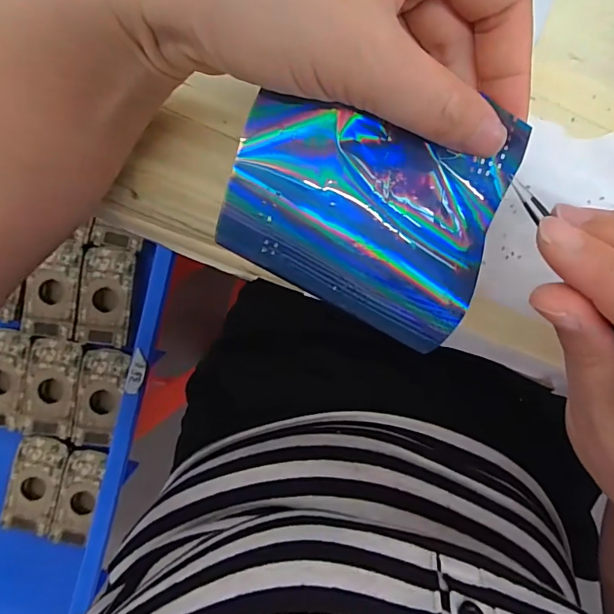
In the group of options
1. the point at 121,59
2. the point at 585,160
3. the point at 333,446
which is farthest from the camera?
the point at 333,446

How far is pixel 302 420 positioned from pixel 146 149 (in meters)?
0.20

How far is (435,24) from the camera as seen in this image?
0.13m

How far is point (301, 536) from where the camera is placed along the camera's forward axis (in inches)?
8.05

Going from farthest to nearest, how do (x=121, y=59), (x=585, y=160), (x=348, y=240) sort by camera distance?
(x=585, y=160)
(x=348, y=240)
(x=121, y=59)

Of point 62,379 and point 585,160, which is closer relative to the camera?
point 585,160

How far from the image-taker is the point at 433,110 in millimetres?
116

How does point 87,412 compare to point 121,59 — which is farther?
point 87,412

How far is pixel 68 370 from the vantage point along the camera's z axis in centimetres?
51.8

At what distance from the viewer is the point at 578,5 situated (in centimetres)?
16.1

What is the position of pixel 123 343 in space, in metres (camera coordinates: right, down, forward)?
(-0.177, 0.029, 0.503)

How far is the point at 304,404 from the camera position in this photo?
1.070 ft

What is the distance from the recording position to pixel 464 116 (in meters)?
0.12

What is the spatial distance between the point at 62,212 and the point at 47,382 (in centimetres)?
40.2

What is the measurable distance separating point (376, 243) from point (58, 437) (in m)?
0.49

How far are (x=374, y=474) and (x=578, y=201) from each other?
0.603 feet

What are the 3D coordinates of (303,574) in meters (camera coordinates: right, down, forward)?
(0.001, 0.096, 0.188)

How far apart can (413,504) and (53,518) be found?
0.43m

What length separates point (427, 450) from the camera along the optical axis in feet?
0.99

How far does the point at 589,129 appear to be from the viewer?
0.17 m

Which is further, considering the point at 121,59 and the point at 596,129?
the point at 596,129

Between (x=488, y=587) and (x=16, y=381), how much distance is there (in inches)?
19.10

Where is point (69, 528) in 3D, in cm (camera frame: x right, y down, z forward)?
(-23.3, 21.6, 55.1)
